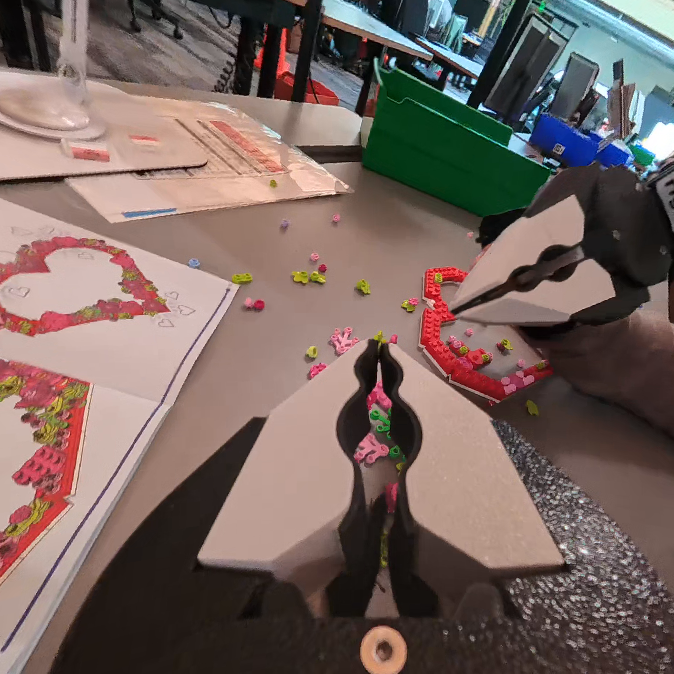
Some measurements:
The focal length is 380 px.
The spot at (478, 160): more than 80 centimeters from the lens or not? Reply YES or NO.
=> NO
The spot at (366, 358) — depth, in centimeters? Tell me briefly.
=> The spot at (366, 358) lies at roughly 12.3 centimeters from the camera.
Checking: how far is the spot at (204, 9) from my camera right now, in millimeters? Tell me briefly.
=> From the viewpoint of this photo, the spot at (204, 9) is 4958 millimeters away.
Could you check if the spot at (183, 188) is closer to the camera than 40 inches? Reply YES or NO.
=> YES
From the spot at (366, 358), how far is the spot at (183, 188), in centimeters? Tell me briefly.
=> The distance of the spot at (366, 358) from the spot at (183, 188) is about 33.7 centimeters.
